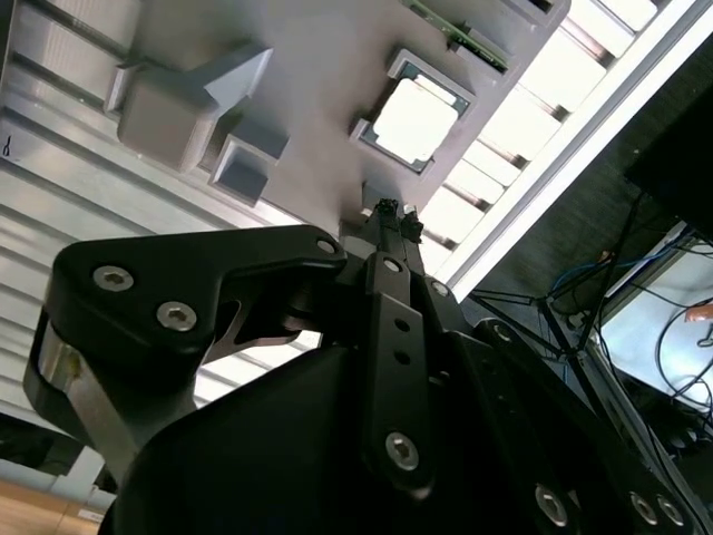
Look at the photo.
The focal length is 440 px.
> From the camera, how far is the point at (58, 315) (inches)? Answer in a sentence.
The z-distance from the camera to the point at (58, 315) is 2.9 inches.
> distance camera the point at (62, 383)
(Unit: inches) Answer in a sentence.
In camera coordinates, the point at (62, 383) has a depth of 3.1 inches.
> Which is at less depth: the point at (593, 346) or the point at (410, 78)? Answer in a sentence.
The point at (593, 346) and the point at (410, 78) differ in depth, and the closer of them is the point at (410, 78).
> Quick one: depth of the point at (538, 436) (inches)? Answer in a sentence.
From the lens, the point at (538, 436) is about 3.2 inches away.
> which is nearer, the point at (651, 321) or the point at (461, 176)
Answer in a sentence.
Depth-wise, of the point at (651, 321) and the point at (461, 176), the nearer is the point at (461, 176).
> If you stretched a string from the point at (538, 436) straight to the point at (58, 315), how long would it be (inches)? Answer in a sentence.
In the real scene, the point at (538, 436) and the point at (58, 315) are separated by 3.4 inches, point to point.
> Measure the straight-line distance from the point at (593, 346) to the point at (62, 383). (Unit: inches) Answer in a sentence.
Taking depth into account, the point at (593, 346) and the point at (62, 383) are 47.2 inches apart.
